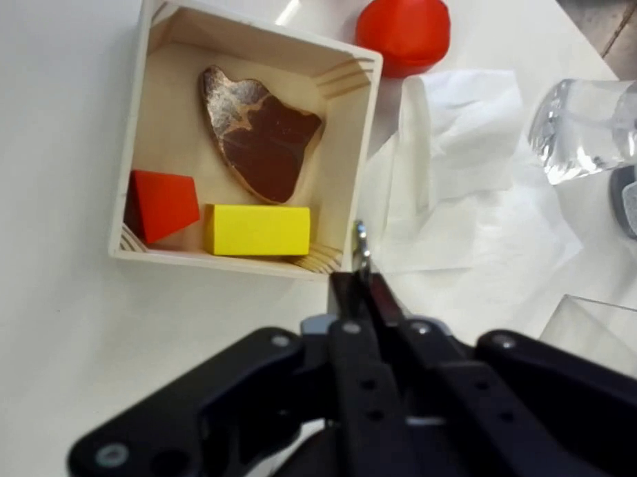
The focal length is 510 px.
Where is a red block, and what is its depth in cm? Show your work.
Pixel: (162, 211)
Edge pixels: (159, 239), (167, 173)
Apparent size = √((167 − 159)² + (239 − 173)²) = 66 px
Physical size ≈ 3.6 cm
Depth = focal length × physical size / apparent size = 510 × 3.6 / 66 = 27.8 cm
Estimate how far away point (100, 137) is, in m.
0.299
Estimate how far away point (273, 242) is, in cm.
30.5
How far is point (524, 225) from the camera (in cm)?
38.3
